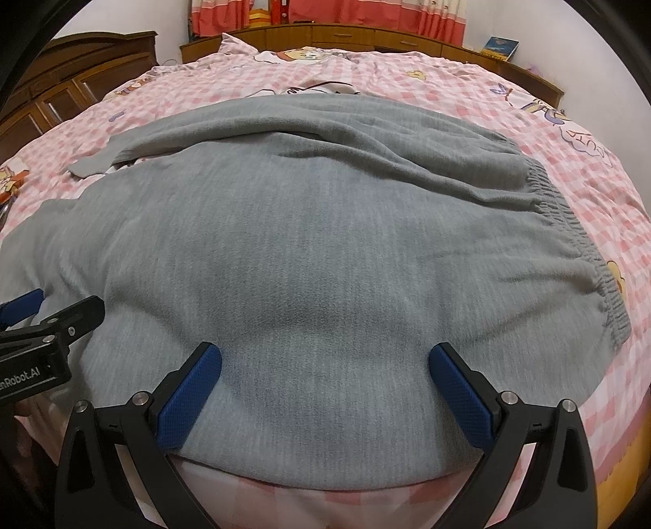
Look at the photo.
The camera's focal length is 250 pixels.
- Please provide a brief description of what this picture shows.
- The picture shows robotic grippers with padded jaws positioned over a garment spread across a bed in a room with wooden furniture and curtains.
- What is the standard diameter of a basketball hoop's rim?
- A standard basketball rim has an inner diameter of 18 inches, or approximately 46 centimetres.
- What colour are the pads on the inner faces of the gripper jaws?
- The pads are blue.
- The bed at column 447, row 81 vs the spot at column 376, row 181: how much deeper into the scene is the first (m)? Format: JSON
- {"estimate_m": 0.274}
